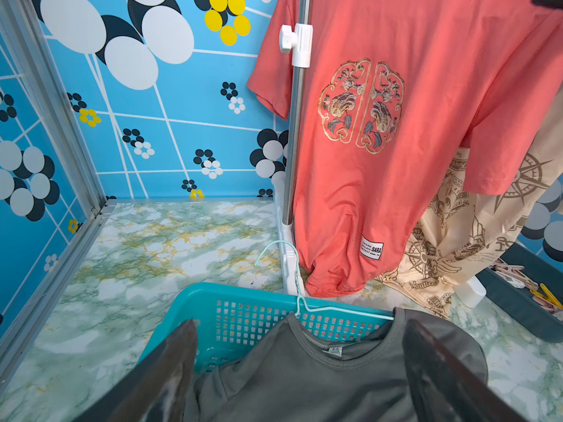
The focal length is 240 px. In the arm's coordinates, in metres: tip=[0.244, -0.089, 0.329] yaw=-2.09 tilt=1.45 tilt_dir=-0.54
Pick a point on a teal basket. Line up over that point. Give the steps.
Teal basket: at (238, 292)
Where the gripper would land: below the picture
Gap right in the picture ~ -0.050 m
Gap up in the picture ~ 0.160 m
Picture right, in the arm's axes = (cos(yaw), sin(yaw)) = (cos(-2.09), sin(-2.09)) = (-0.496, -0.868)
Picture up, in the arm's axes = (-sin(yaw), cos(yaw)) = (0.868, -0.496)
Move = gap right * picture right + gap up * picture up = -0.050 * (-0.496, -0.868) + 0.160 * (0.868, -0.496) = (0.164, -0.036) m
Target = tip + move = (0.244, -0.089) + (0.164, -0.036) = (0.408, -0.125) m
Length of the move = sqrt(0.164**2 + (-0.036)**2) = 0.168 m
Already lined up (within 0.02 m)? 0.168 >= 0.02, so no
